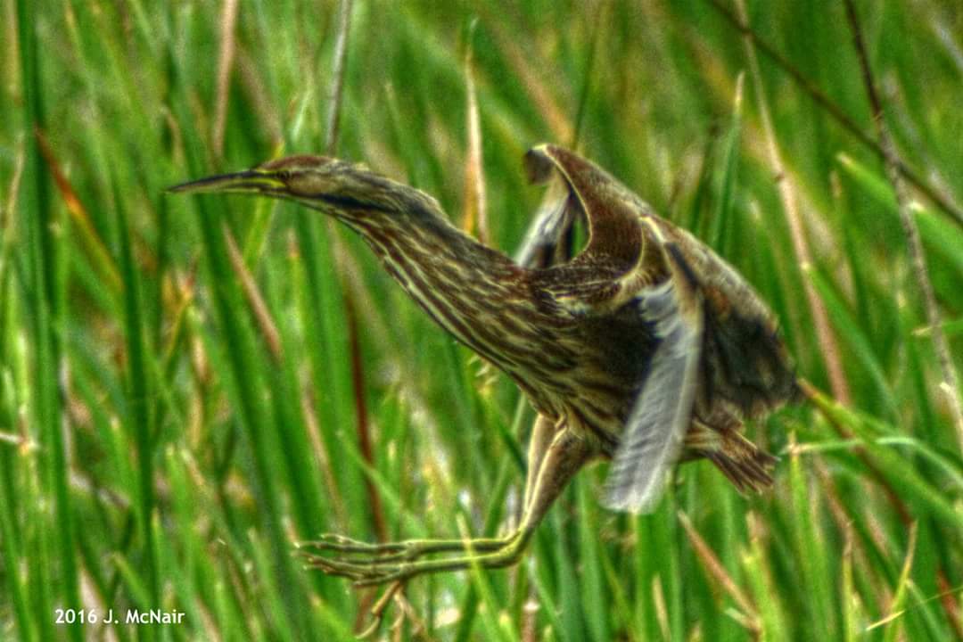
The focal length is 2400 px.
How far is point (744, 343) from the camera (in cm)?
217.7
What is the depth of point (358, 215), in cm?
213.1
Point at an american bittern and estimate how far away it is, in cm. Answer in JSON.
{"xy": [563, 338], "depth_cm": 222.2}
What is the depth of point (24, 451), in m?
2.988
